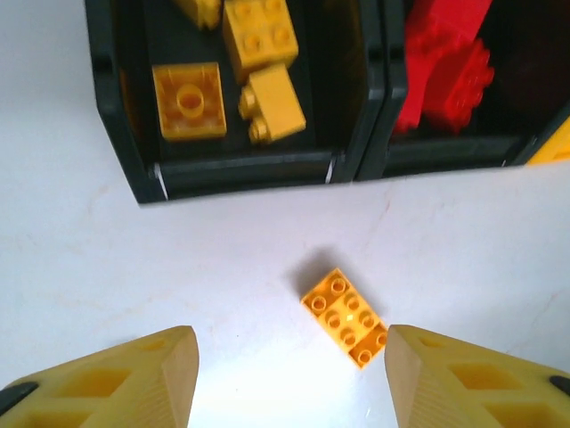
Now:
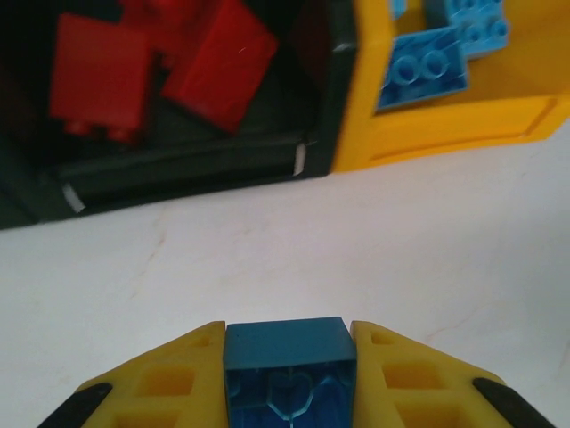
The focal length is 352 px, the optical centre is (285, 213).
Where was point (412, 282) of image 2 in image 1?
[548, 253]
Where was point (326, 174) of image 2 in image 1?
[522, 165]
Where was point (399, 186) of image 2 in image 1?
[544, 181]
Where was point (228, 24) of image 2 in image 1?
[475, 59]
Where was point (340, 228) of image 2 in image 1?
[503, 208]
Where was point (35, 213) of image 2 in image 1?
[357, 175]
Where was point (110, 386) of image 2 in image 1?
on the gripper
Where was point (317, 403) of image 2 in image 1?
moved
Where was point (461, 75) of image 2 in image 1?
out of view
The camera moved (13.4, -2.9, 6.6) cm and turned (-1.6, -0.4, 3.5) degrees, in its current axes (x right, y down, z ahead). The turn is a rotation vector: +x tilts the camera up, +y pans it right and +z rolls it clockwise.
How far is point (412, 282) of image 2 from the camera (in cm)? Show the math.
In image 1: (548, 253)
Lens distortion: small
With the camera's turn undone = (548, 253) rotated by (1.6, 0.4, -3.5) degrees = (553, 227)
Disparity in x = 553 − 412 = 141 px
Pixels from centre = 553 − 285 = 268 px
Depth = (focal length × move right − pixels from centre × move ahead) ÷ disparity = (352 × 13.4 − 268 × 6.6) ÷ 141 = (4716.8 − 1768.8) ÷ 141 = 2948 ÷ 141 = 20.9 cm
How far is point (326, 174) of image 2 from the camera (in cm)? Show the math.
In image 1: (522, 165)
Lens distortion: small
With the camera's turn undone = (522, 165) rotated by (1.6, 0.4, -3.5) degrees = (523, 140)
Disparity in x = 523 − 326 = 197 px
Pixels from centre = 523 − 285 = 238 px
Depth = (focal length × move right − pixels from centre × move ahead) ÷ disparity = (352 × 13.4 − 238 × 6.6) ÷ 197 = (4716.8 − 1570.8) ÷ 197 = 3146 ÷ 197 = 16.0 cm
